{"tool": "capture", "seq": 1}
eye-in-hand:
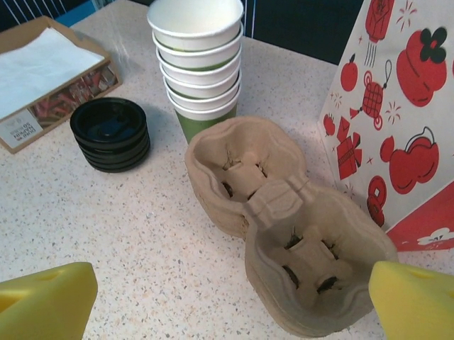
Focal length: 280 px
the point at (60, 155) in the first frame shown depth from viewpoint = 0.41 meters
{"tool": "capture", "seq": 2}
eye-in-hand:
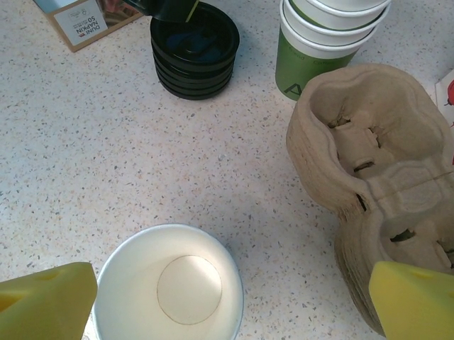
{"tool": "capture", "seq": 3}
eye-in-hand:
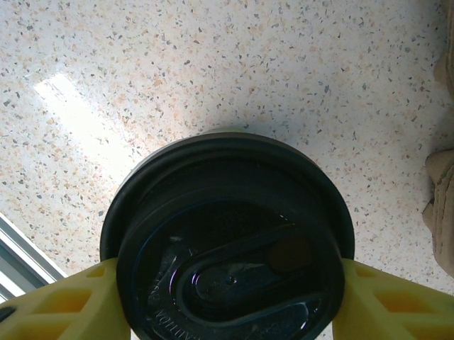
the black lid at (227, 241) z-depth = 0.09 meters
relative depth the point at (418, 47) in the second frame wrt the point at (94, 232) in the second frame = 0.09 meters
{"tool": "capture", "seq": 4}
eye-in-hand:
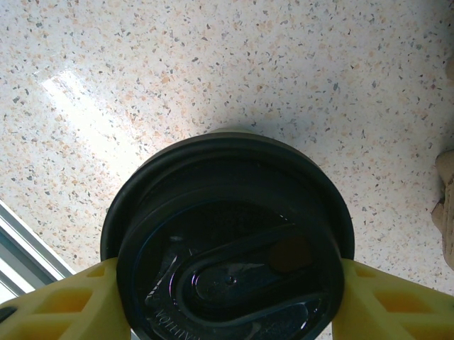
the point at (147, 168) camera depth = 0.09 meters
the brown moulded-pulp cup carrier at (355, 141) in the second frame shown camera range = 0.25 meters
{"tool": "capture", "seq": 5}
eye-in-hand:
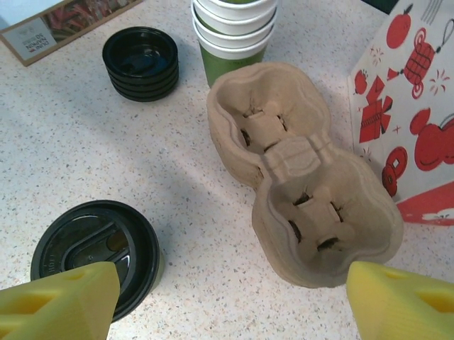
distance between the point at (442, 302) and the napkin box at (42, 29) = 0.48 meters
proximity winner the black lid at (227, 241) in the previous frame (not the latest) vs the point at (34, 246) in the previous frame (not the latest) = the black lid at (227, 241) in the previous frame (not the latest)
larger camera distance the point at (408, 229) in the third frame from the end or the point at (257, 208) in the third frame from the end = the point at (408, 229) in the third frame from the end
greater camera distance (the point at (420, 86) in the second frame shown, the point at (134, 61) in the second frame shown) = the point at (134, 61) in the second frame shown
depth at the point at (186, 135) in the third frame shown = 0.20 meters
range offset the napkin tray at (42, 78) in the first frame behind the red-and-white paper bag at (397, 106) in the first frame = 0.23 meters
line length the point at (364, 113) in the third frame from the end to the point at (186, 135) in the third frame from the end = 0.13 meters
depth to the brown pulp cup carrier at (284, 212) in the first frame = 0.24 meters
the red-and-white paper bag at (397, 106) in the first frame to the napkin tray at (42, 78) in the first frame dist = 0.54 meters
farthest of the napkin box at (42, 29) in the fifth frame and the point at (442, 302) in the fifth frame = the napkin box at (42, 29) in the fifth frame
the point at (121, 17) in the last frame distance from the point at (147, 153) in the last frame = 0.24 meters
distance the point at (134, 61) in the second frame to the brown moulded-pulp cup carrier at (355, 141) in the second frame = 0.28 meters
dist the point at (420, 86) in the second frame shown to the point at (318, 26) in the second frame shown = 0.10 meters
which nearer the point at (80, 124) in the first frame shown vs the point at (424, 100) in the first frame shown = the point at (424, 100) in the first frame shown
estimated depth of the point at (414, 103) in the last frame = 0.26 meters
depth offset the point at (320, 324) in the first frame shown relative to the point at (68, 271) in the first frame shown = 0.11 meters
